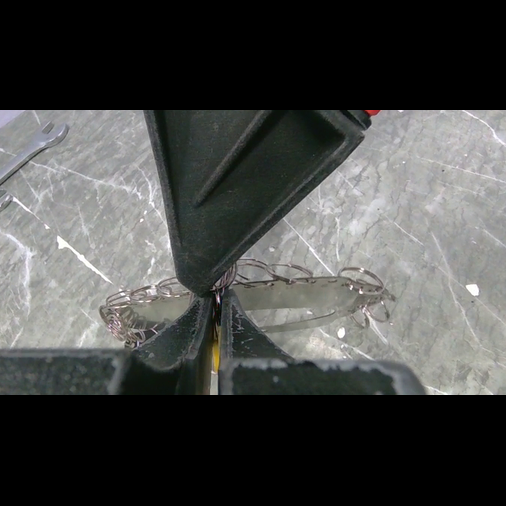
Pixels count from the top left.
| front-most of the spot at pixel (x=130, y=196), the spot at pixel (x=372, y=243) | the spot at pixel (x=372, y=243) |
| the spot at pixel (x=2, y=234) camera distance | 0.358 m |
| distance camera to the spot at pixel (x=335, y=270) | 0.280 m |
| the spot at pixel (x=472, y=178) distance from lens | 0.310 m |
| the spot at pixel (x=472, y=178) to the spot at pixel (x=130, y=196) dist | 0.344 m |
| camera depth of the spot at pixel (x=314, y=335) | 0.254 m |
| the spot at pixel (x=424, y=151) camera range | 0.335 m |
